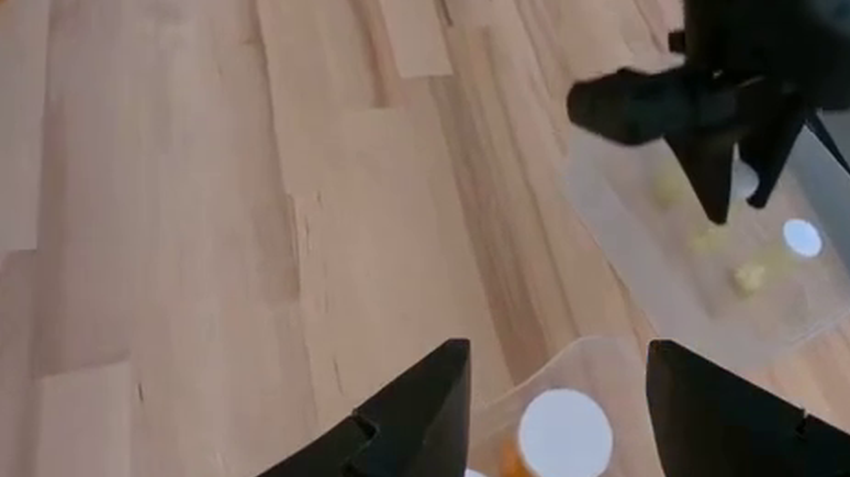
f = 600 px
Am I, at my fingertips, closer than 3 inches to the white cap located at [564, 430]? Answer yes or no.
No

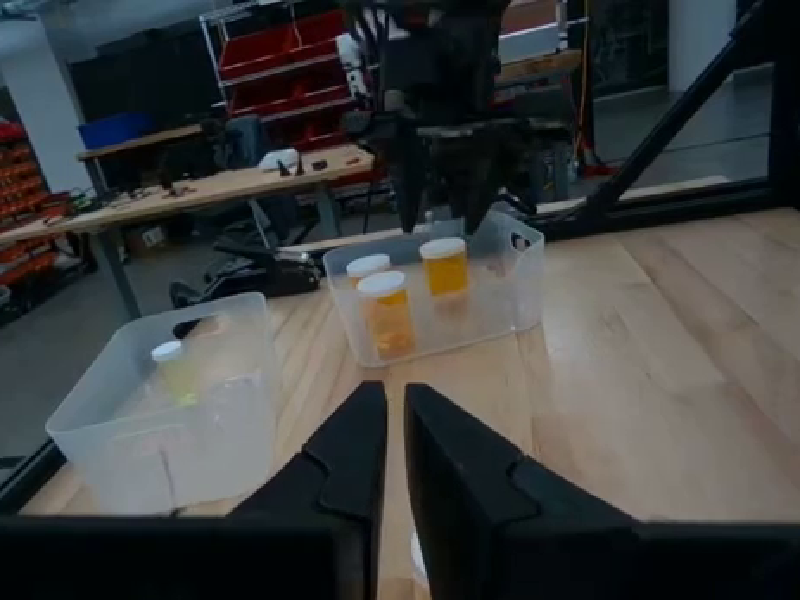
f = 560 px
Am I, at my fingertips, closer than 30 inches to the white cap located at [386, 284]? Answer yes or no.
Yes

